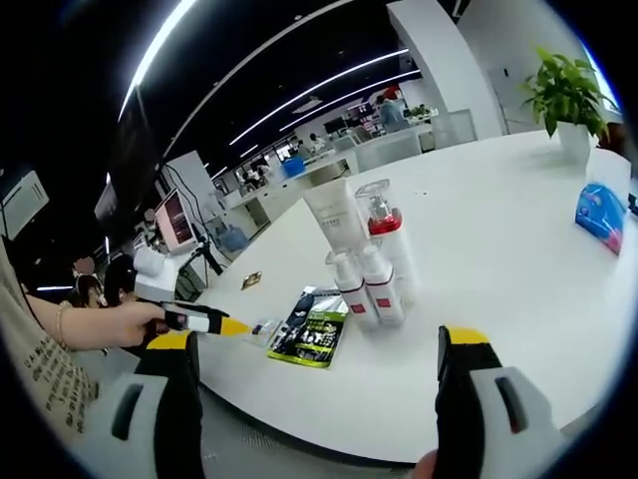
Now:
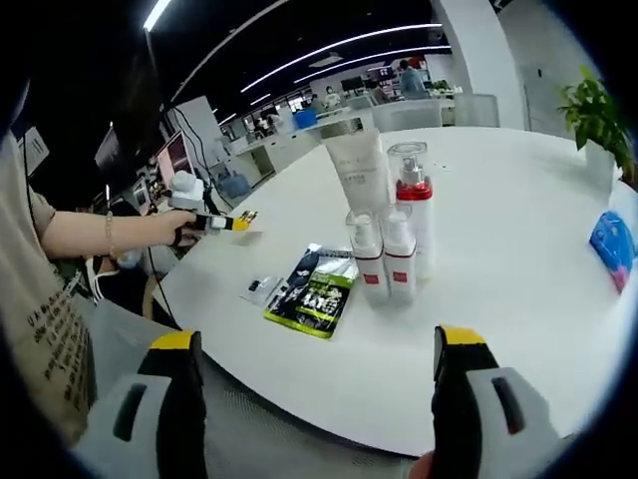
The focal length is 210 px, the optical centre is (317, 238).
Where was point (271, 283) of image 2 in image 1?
[272, 326]
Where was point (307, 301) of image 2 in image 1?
[306, 338]
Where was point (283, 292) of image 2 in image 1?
[284, 333]
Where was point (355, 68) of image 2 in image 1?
[335, 109]
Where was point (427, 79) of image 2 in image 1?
[404, 107]
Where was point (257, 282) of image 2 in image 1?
[260, 326]
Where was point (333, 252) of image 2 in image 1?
[326, 292]
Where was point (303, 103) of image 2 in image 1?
[290, 150]
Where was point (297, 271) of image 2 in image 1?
[295, 313]
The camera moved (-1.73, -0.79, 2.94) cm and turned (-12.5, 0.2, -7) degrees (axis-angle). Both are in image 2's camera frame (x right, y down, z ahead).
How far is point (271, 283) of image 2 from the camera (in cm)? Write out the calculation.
In image 1: (272, 326)
Lens distortion: too large to triangulate
Depth: about 34.2 cm
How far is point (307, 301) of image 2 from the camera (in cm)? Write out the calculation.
In image 1: (306, 338)
Lens distortion: too large to triangulate
Depth: about 28.0 cm
